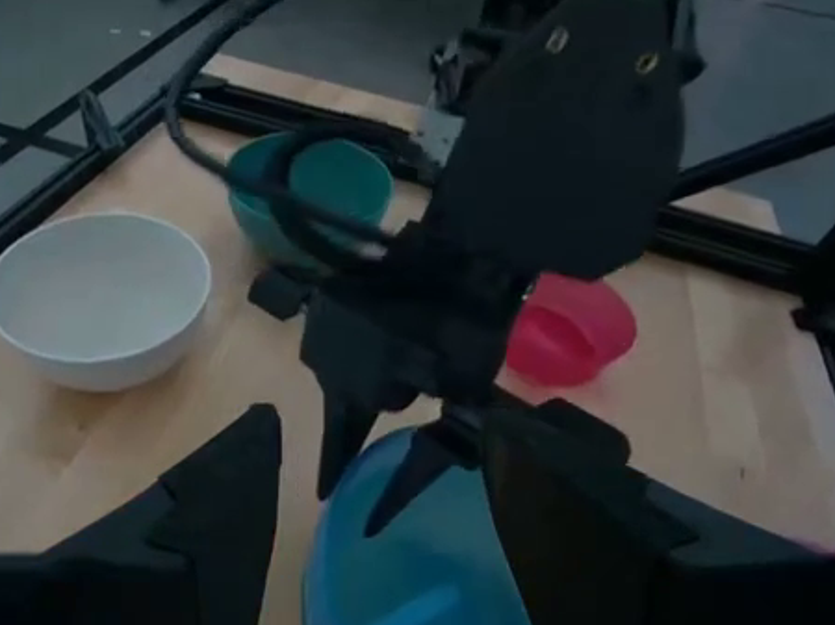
**Question:** in the picture, is the white bowl @ (95, 288) down or up relative to the light blue bowl @ (409, 590)?
**Answer:** up

**Question:** If the goal is clearance from the white bowl @ (95, 288), is the correct sideways move for the gripper right or left?
**Answer:** right

**Question:** The light blue bowl @ (409, 590) right or left of gripper?
**Answer:** right

**Question:** Is a 0.6 m forward movement of the gripper going to overshoot the white bowl @ (95, 288) with the fingertips?
**Answer:** yes

